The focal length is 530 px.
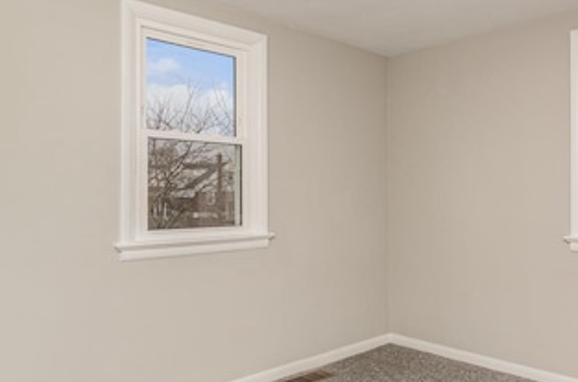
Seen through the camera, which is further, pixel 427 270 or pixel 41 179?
pixel 427 270

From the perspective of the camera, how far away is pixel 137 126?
3.20 meters

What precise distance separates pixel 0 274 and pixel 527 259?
2956mm

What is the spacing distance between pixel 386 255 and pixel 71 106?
2.56 meters

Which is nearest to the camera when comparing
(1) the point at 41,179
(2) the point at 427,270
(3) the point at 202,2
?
(1) the point at 41,179

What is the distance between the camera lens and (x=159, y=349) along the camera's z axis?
128 inches

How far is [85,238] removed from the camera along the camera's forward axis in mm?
3029

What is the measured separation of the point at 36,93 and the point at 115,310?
3.84 ft

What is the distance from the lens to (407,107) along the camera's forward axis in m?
4.24

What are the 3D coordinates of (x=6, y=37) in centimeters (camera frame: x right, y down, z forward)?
(-126, -71, 283)

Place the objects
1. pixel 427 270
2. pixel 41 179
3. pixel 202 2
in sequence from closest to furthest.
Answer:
pixel 41 179 < pixel 202 2 < pixel 427 270

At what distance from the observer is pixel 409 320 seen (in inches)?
167

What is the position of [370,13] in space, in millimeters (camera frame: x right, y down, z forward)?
(544, -1150, 3432)

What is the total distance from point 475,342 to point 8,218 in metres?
2.94

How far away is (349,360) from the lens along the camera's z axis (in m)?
4.00

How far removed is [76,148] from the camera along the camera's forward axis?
9.87 ft

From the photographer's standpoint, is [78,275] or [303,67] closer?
[78,275]

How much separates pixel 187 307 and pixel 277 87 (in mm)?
1544

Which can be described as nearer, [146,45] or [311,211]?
[146,45]

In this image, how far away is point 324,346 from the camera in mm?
3988

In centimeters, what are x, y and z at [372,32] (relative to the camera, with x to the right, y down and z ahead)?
(62, -114, 381)

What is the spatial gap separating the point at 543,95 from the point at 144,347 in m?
2.89

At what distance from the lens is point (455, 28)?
3.59 meters
